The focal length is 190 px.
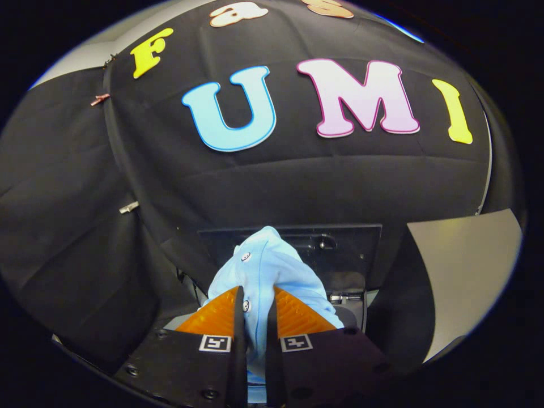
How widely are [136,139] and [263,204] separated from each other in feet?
2.263

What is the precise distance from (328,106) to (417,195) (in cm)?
46.6

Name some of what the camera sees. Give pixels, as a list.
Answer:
- pale grey panel (463, 272)
- light blue garment (267, 264)

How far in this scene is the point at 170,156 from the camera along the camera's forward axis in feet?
2.157

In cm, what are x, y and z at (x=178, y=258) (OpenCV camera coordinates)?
(-54.5, 36.7, 94.9)

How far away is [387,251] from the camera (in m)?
0.669

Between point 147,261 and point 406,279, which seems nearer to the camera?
point 406,279

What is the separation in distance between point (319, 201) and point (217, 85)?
1.910 feet

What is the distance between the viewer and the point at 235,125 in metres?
0.554

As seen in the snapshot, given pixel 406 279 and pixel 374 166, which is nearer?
pixel 406 279

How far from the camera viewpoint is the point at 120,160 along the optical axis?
2.245 feet

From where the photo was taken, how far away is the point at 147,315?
0.737 metres

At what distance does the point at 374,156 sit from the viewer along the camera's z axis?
1.677 ft

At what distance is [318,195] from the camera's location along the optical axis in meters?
0.622

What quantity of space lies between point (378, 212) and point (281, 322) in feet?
2.119

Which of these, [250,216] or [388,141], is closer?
[388,141]

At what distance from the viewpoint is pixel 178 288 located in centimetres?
100.7

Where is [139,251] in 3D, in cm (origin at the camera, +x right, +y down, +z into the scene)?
(-71.3, 28.7, 78.3)
